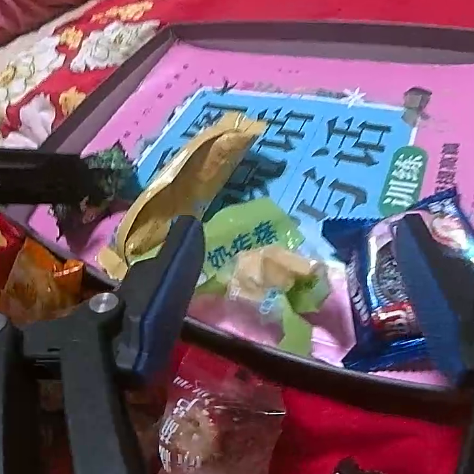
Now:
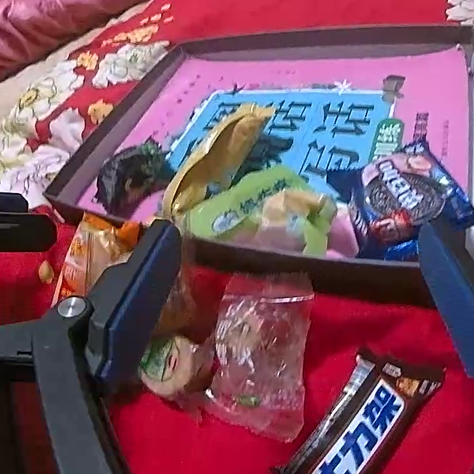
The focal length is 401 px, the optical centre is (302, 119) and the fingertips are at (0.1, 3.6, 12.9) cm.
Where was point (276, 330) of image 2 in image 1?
[235, 439]
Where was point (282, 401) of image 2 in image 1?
out of view
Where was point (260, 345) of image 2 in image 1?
[213, 457]
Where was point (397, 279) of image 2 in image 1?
[400, 393]
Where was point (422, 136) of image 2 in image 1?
[451, 181]
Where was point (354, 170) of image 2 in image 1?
[359, 223]
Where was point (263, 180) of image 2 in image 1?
[241, 221]
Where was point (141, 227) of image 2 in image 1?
[85, 271]
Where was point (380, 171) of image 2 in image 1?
[394, 235]
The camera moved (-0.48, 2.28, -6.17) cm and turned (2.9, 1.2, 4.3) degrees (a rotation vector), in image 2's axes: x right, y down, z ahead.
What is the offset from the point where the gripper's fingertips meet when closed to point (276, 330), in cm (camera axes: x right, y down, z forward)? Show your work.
Same point in image 1: (235, 439)
Lens distortion: too large to triangulate
Estimated depth: about 15.6 cm
Right of the camera: about -1.1 cm
Down from the camera: about 9.1 cm
From the fingertips = (right, down, depth) - fingertips = (-1.1, 9.1, 15.6) - (0.1, 3.6, 12.9) = (-1.2, 5.5, 2.7) cm
Is that point where the fingertips would close? no
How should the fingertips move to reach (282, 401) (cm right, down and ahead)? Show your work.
Same point in image 1: out of view, so can't triangulate
Estimated depth: about 13.6 cm
Right of the camera: about -0.8 cm
Down from the camera: about 11.7 cm
From the fingertips = (right, down, depth) - fingertips = (-0.8, 11.7, 13.6) - (0.1, 3.6, 12.9) = (-0.9, 8.1, 0.7) cm
Is that point where the fingertips would close? no
